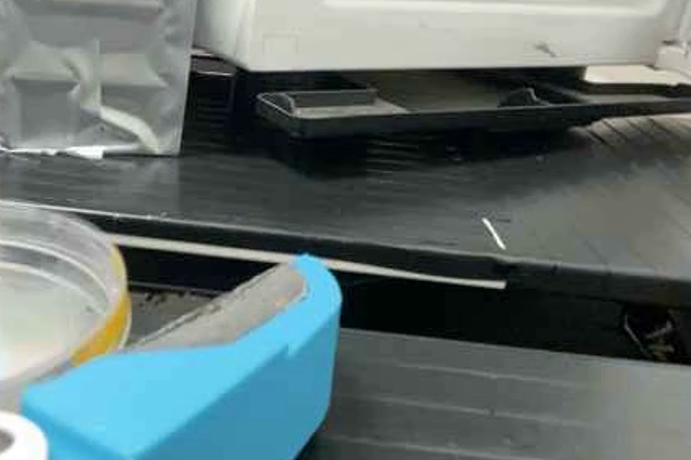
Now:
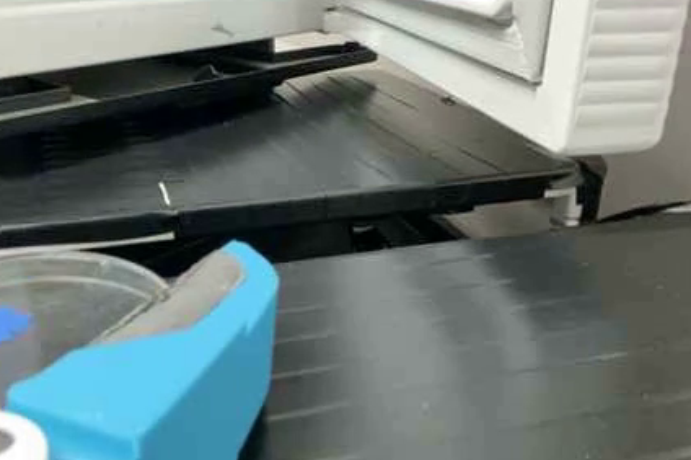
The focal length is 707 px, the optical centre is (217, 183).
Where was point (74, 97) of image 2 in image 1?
[379, 101]
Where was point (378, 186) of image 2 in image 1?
out of view
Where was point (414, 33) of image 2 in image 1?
out of view
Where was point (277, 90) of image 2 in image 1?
[594, 128]
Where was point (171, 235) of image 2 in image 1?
[501, 284]
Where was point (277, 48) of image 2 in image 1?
[590, 77]
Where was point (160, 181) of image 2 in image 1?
[484, 217]
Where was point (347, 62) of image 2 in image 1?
[686, 109]
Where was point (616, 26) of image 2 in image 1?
out of view
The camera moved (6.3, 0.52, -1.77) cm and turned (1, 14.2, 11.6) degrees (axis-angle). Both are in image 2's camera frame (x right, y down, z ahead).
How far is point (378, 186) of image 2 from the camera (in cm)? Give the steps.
Match in image 1: out of view, so can't triangulate
Depth ≈ 32.2 cm
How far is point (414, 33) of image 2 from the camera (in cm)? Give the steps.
Match in image 1: out of view, so can't triangulate
Depth ≈ 37.3 cm
